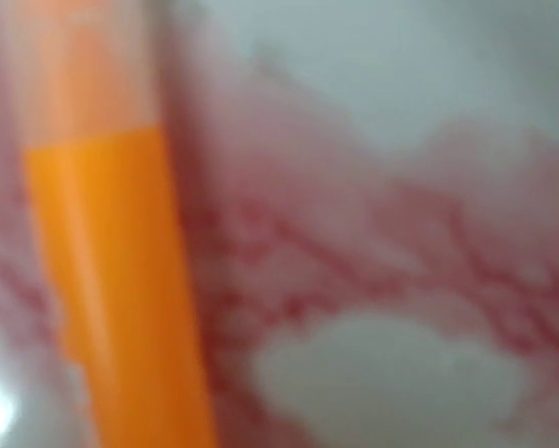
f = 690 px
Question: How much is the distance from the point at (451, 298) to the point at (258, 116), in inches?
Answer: 1.3 inches

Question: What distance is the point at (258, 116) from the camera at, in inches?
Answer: 3.0 inches

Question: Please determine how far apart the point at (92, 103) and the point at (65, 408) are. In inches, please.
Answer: 1.5 inches

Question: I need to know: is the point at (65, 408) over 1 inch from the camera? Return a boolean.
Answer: True

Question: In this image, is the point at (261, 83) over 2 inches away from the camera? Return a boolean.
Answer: True

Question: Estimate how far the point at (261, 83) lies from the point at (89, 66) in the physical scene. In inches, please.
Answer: 0.8 inches

